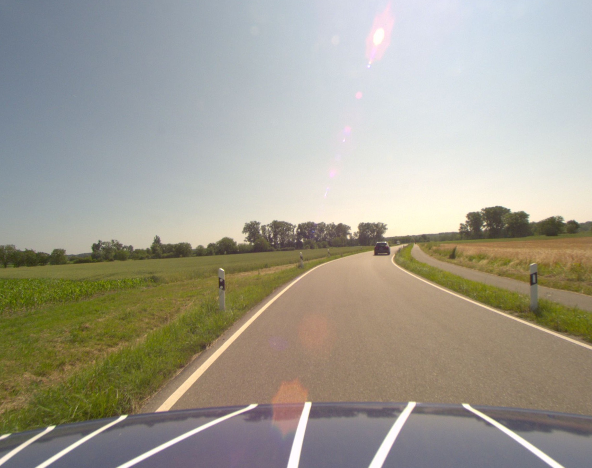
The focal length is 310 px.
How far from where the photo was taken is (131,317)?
10.7 meters

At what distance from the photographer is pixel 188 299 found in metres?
13.7

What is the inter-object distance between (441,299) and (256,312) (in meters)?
5.40

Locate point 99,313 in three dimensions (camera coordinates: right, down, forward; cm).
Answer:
(-737, 303, 1183)

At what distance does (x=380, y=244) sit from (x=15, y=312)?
3183cm

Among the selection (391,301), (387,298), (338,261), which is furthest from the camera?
(338,261)

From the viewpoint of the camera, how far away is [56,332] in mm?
9304

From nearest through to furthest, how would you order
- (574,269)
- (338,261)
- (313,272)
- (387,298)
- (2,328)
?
(387,298) → (2,328) → (574,269) → (313,272) → (338,261)

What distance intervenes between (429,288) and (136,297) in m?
13.9

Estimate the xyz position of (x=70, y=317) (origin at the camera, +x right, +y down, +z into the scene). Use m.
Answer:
(-8.11, 3.02, 11.36)

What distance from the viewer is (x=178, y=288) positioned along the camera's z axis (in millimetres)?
18306

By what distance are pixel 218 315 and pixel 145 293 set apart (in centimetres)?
1185

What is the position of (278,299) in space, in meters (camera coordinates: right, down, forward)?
(-0.52, 2.03, 9.46)

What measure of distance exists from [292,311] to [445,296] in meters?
5.01

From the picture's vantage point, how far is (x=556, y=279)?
11626 millimetres

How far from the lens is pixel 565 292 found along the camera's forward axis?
9.94 m

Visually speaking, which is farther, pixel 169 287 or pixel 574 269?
pixel 169 287

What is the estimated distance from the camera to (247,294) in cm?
1026

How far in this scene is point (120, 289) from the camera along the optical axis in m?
17.9

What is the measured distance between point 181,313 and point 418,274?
11377 millimetres

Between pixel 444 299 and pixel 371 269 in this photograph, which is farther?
pixel 371 269

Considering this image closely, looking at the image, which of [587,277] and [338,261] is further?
[338,261]

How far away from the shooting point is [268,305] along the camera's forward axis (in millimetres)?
8611
